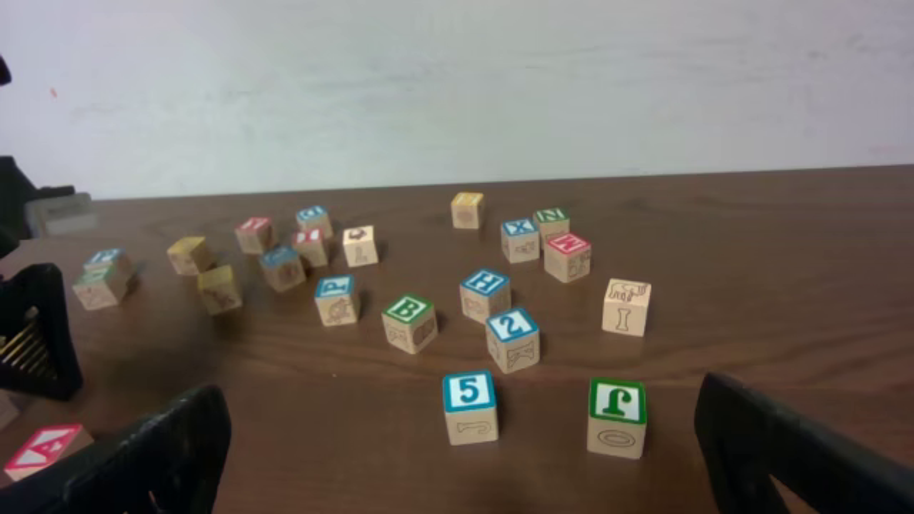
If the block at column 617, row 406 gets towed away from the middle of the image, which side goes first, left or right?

right

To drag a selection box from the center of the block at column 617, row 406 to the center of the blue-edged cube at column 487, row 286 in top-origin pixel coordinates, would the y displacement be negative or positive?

negative

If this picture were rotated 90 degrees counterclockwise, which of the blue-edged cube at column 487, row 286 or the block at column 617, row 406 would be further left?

the blue-edged cube

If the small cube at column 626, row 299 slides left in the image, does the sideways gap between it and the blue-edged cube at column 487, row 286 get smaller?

yes

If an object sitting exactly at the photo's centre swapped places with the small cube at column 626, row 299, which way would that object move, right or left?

right

